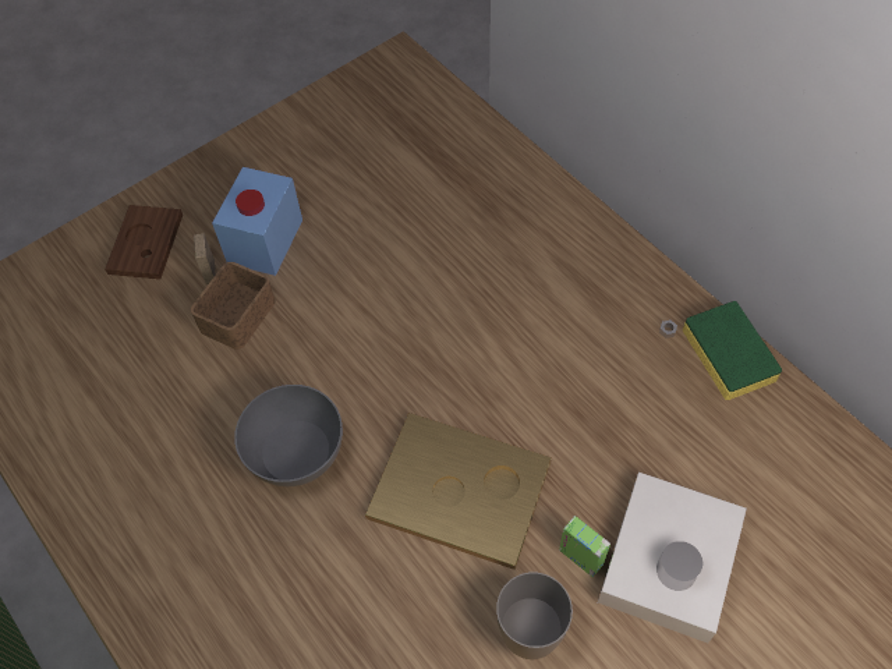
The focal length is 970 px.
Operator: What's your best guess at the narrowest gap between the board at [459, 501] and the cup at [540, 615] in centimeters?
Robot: approximately 2.8 cm
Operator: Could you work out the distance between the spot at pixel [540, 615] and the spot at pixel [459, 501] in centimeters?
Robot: approximately 13.0 cm
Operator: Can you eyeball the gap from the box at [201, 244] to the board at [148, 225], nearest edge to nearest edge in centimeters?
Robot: approximately 4.2 cm
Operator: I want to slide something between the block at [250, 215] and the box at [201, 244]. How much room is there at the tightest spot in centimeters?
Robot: approximately 1.3 cm
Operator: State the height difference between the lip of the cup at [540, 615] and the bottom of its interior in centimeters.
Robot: approximately 5.7 cm
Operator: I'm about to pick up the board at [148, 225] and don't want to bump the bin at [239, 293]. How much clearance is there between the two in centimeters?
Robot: approximately 7.5 cm
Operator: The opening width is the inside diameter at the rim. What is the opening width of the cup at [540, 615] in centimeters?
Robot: approximately 6.1 cm
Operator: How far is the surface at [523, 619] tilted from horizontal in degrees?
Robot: approximately 0 degrees
